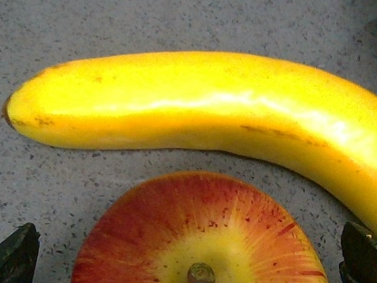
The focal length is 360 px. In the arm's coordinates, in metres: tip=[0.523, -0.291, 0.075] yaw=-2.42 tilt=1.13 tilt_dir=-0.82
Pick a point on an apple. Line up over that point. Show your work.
Apple: pixel (201, 279)
Where the gripper would land: (181, 229)
Offset right in the image ≈ 0.003 m
Offset up in the image ≈ -0.018 m
Image right, in the arm's axes = (cos(yaw), sin(yaw)) = (cos(-2.42), sin(-2.42)) = (-0.751, -0.661)
Image up, in the arm's axes = (-sin(yaw), cos(yaw)) = (0.661, -0.751)
Move = offset right · image right + offset up · image up = 0.003 · (-0.751, -0.661) + (-0.018) · (0.661, -0.751) = (-0.014, 0.012) m
New position = tip + move = (0.523, -0.291) + (-0.014, 0.012) = (0.509, -0.279) m
Length of the move = √((-0.014)² + 0.012²) = 0.018 m
Lined up already (within 0.02 m)? 0.018 < 0.02, so yes
